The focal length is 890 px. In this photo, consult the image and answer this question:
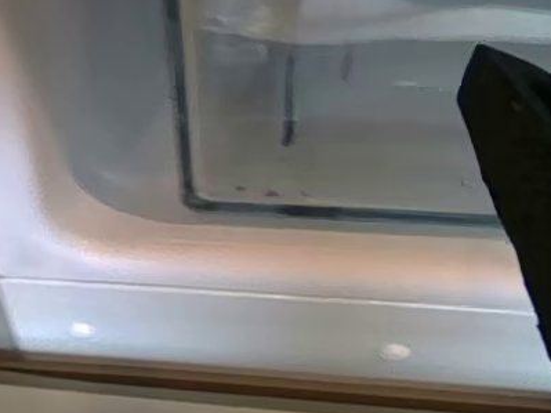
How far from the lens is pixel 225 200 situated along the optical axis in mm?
246

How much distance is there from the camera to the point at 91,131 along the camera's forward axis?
0.23 meters

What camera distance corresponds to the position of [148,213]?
243 mm

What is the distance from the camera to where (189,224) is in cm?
24.5

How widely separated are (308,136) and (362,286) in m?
0.04

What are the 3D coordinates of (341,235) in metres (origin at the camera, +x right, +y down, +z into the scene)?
(0.016, 0.007, 0.246)

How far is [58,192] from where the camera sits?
0.767ft

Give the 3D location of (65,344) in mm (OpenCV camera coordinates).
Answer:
(-62, 41, 268)

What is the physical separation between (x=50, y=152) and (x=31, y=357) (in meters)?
0.08

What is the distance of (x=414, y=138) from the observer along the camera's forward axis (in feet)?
0.83

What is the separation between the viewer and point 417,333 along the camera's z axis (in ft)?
0.87

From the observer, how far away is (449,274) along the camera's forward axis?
0.25 m

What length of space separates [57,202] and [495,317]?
4.71 inches

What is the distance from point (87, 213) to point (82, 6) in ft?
0.21

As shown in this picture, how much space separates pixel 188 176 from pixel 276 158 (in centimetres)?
2.4

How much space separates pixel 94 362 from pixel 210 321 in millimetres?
39

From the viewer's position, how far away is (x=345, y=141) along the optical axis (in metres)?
0.25

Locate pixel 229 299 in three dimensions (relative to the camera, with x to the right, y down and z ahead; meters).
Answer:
(-0.014, 0.025, 0.257)
